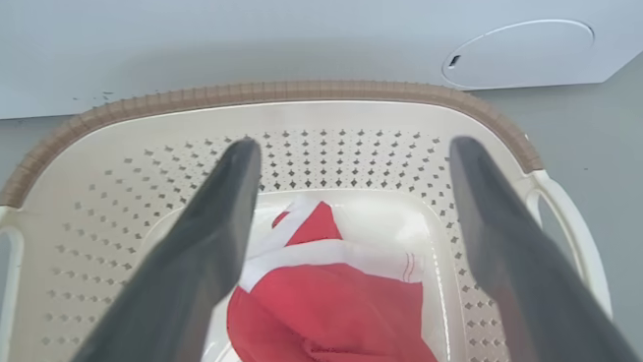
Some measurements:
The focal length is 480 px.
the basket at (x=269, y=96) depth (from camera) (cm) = 29.8
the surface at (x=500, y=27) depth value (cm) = 31.3
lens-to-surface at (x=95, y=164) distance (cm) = 31.1
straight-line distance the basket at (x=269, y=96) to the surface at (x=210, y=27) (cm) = 5.8
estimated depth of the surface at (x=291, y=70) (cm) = 35.8
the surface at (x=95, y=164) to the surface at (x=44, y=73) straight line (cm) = 9.3
